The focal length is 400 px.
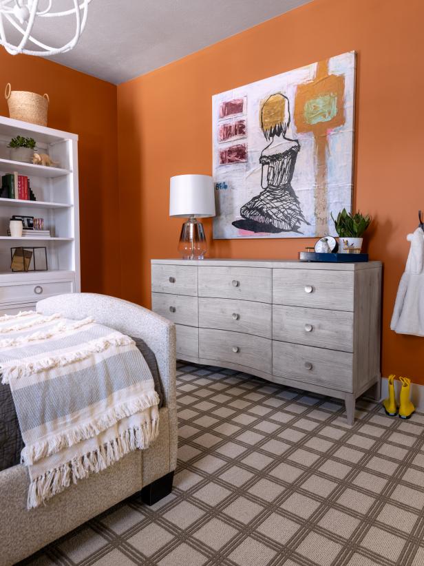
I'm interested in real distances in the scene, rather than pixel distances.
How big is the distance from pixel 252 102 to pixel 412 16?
3.80 feet

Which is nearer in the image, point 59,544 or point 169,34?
point 59,544

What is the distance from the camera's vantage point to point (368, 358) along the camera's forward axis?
240 cm

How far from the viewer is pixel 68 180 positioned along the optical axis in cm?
341

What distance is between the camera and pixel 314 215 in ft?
9.18

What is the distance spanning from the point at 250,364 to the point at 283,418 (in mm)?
463

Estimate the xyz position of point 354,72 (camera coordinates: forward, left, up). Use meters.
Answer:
(2.56, -0.91, 1.35)

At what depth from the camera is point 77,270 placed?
343 centimetres

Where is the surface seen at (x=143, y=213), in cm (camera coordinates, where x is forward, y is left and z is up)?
(401, 69, 70)

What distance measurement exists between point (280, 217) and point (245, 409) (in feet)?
4.60

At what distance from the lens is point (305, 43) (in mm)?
2799

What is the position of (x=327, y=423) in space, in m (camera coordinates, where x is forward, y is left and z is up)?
(2.25, -0.66, -0.80)

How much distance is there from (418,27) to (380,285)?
5.03 ft

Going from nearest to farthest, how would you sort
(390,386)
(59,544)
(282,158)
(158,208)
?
(59,544)
(390,386)
(282,158)
(158,208)

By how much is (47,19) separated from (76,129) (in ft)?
3.24

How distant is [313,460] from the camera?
187cm

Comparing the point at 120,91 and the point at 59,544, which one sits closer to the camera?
the point at 59,544

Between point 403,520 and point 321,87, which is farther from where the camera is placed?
point 321,87

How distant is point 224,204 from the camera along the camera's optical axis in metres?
3.32

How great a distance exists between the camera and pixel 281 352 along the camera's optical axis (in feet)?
8.16

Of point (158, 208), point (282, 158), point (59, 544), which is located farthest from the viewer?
point (158, 208)

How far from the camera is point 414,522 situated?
1440 mm

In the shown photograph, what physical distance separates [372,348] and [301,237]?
0.92 metres
